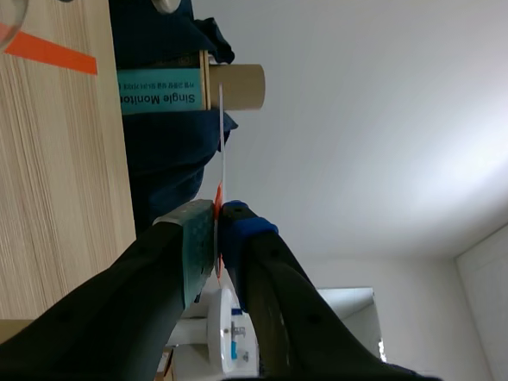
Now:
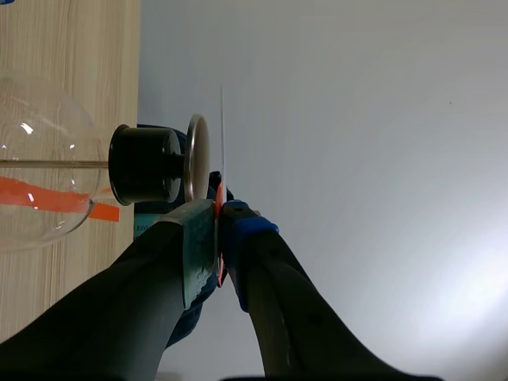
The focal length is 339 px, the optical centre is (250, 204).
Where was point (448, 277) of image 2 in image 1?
[457, 142]
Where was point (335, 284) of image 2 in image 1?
[339, 150]
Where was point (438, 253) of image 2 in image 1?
[451, 116]
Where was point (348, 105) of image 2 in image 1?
out of view
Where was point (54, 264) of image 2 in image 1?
[22, 120]
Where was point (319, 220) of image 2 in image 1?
[327, 80]
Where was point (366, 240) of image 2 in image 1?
[376, 103]
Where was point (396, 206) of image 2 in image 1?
[414, 62]
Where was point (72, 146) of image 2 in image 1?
out of view
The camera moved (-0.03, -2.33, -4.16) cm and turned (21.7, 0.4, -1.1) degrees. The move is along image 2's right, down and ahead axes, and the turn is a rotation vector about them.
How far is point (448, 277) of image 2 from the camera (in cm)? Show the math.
Match in image 1: (457, 142)
Lens distortion: small
With the camera's turn undone = (457, 142) rotated by (-21.7, -0.4, 1.1) degrees = (455, 276)
Parallax in x = 455 - 448 = 7 px, too small to triangulate
Depth by eye ≈ 142.5 cm
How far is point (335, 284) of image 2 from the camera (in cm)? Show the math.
Match in image 1: (339, 150)
Lens distortion: small
With the camera's turn undone = (339, 150) rotated by (-21.7, -0.4, 1.1) degrees = (337, 282)
Parallax in x = 337 - 335 = 2 px, too small to triangulate
Depth by eye ≈ 146.8 cm
